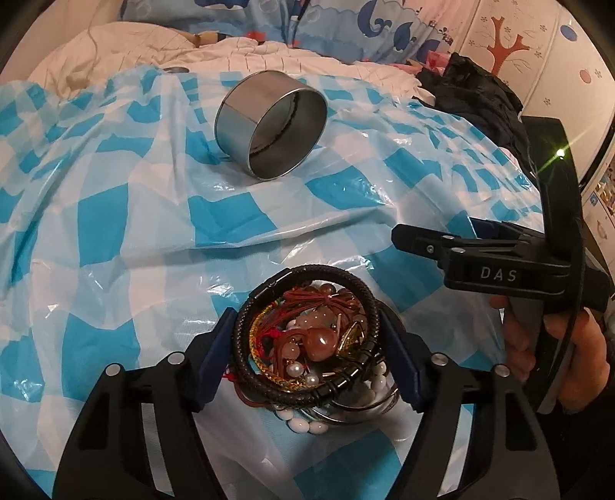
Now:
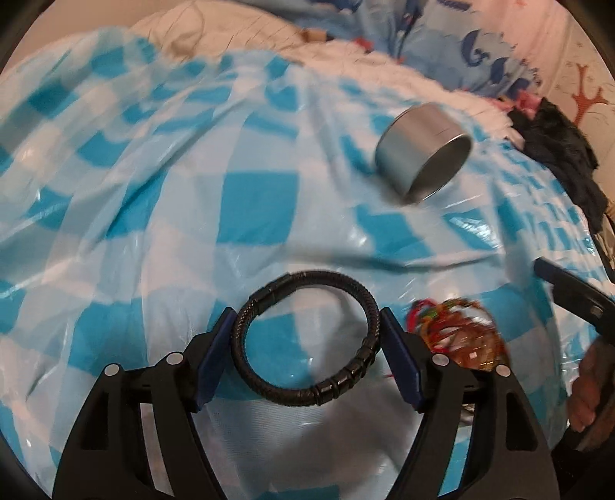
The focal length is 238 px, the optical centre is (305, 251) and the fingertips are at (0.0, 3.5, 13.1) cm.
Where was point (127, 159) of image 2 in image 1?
[15, 210]
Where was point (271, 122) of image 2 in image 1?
[129, 138]
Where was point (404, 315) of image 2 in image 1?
[243, 303]
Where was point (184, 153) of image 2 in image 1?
[55, 191]
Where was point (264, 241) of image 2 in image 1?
[108, 256]
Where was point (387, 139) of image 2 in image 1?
[221, 119]
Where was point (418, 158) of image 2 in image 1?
[249, 127]
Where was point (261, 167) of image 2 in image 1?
[104, 186]
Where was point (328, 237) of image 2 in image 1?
[153, 237]
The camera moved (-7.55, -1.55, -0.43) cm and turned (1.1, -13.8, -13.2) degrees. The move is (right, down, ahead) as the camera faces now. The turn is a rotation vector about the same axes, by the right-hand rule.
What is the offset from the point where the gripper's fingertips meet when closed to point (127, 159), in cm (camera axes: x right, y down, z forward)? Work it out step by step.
Match in image 1: (15, 210)
Lens distortion: too large to triangulate
Depth ≈ 14.5 cm
Right of the camera ≈ -14.9 cm
Down from the camera ≈ -7.6 cm
Offset = (right, down, depth) − fingertips = (-14.9, -7.6, 14.5) − (0.0, 3.5, 13.1) = (-14.9, -11.1, 1.4) cm
Between the fingers? no
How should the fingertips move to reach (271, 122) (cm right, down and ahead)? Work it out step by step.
Match in image 1: (129, 138)
Lens distortion: too large to triangulate
Depth ≈ 22.3 cm
Right of the camera ≈ -3.7 cm
Down from the camera ≈ -13.6 cm
Offset = (right, down, depth) − fingertips = (-3.7, -13.6, 22.3) − (0.0, 3.5, 13.1) = (-3.7, -17.1, 9.2) cm
Between the fingers? no
